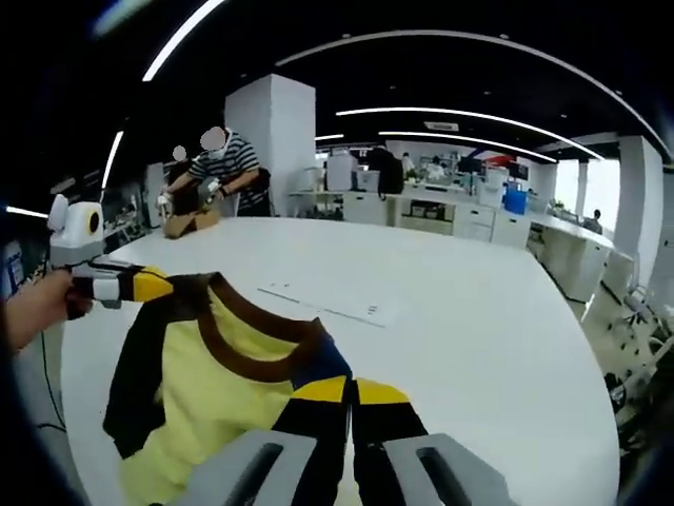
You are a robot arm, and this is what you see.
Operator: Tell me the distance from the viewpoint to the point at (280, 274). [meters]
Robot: Looks like 0.532 m.
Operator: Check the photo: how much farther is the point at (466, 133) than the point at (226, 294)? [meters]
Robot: Roughly 4.287 m.
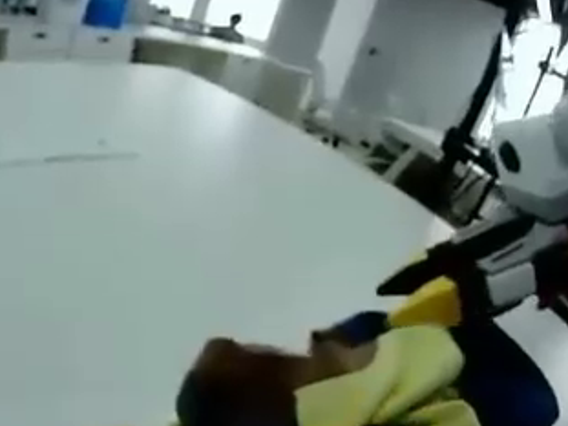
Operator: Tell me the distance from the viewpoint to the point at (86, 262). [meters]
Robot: Looks like 0.233 m.
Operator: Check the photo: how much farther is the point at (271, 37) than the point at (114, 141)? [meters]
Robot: Roughly 3.944 m.
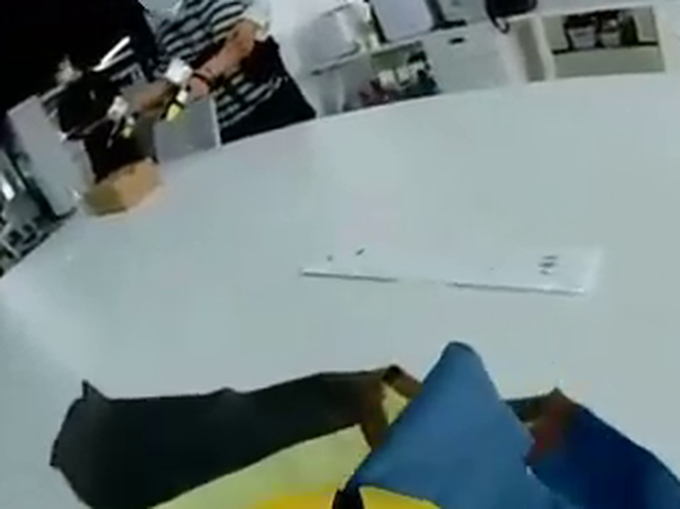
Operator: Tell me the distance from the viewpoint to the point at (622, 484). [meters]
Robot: Looks like 0.174 m.
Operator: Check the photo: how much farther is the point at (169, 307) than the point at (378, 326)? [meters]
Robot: Roughly 0.183 m.
